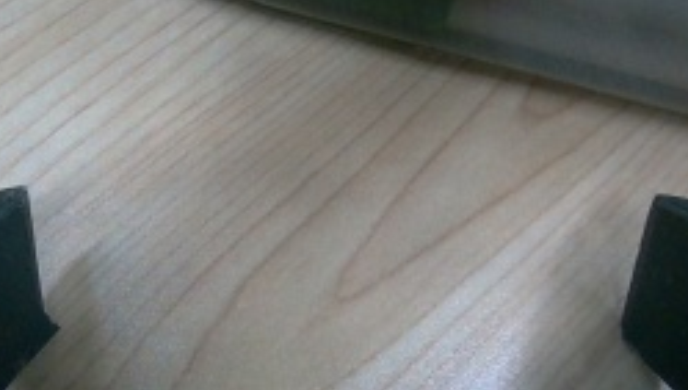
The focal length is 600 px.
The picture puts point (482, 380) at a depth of ten centimetres.
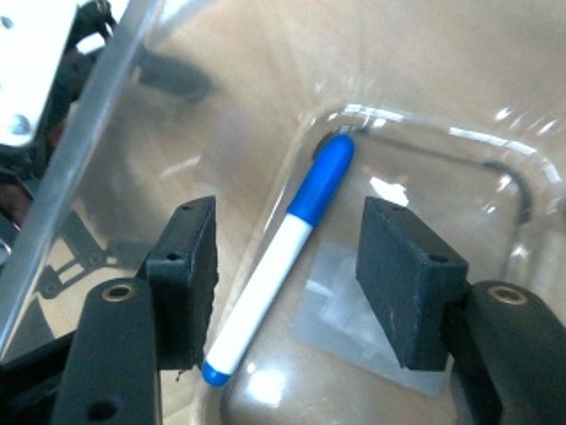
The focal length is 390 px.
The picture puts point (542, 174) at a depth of nineteen centimetres.
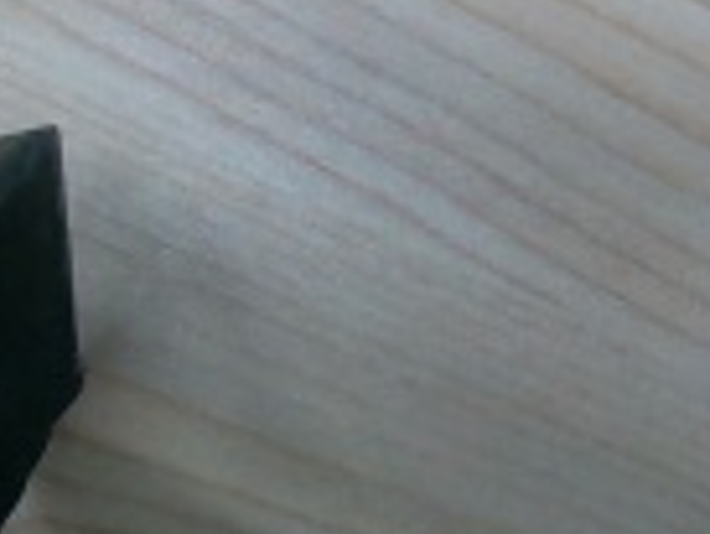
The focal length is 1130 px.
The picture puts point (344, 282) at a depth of eleven centimetres.
